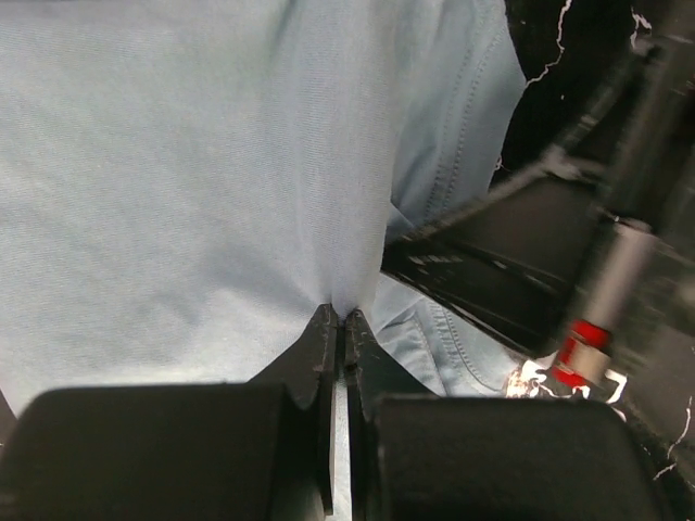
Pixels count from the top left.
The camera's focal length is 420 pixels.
> Pick the farther one: the surface at (302, 72) or the surface at (209, 315). Answer in JSON.
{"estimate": "surface at (209, 315)"}
> Please tell me the depth of the surface at (540, 322) as seen from the camera. I need it in cm. Answer in JSON.
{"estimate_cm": 14.2}
> What depth would a depth sensor at the camera report for the surface at (510, 81), in cm? Answer in JSON.
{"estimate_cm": 17.5}
> What's the depth of the surface at (635, 16) in this frame, in cm? Answer in JSON.
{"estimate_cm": 16.7}
> Give the depth of the surface at (517, 24) relative to the camera. I need it in cm. Answer in JSON.
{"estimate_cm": 16.7}
> From this vantage point, how far off is the surface at (68, 267), in cm? Answer in JSON.
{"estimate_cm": 17.9}
